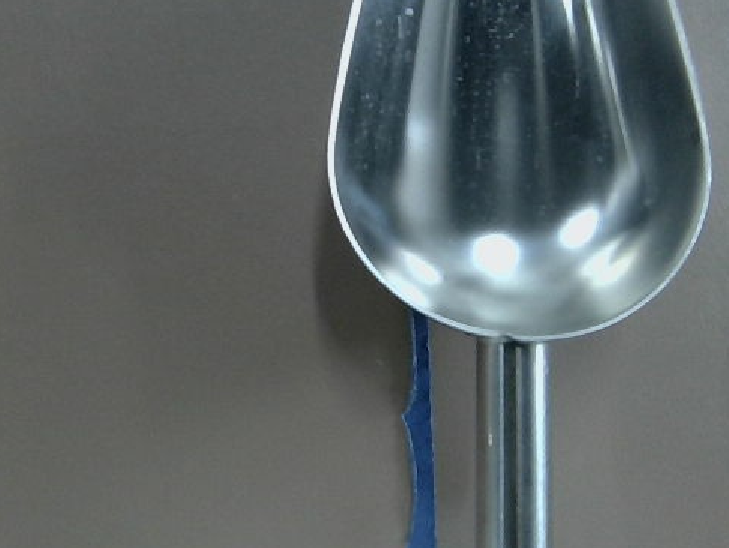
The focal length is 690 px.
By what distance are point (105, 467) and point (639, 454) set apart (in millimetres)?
174

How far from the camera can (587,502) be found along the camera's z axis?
0.753ft

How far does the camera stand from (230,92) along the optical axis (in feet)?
0.723

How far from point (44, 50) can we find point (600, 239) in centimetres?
18.2

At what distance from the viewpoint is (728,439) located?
0.229 metres

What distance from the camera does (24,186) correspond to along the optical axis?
8.70 inches

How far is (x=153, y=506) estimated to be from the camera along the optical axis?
22.8 cm

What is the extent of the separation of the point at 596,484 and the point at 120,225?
17.5cm

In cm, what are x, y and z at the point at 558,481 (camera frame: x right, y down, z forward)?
(6.2, 6.7, 22.9)

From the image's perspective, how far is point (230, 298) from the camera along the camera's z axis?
0.224m

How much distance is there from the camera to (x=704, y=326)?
227 mm

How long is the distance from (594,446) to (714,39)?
0.442ft

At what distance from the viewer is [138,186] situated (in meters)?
0.222

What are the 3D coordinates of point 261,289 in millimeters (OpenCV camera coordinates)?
(-33, 5, 224)

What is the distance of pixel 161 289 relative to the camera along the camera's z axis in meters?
0.224

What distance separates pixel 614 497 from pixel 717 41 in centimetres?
14.9

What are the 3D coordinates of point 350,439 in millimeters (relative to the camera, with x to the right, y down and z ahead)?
(-5, 54, 227)

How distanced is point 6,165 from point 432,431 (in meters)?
0.164
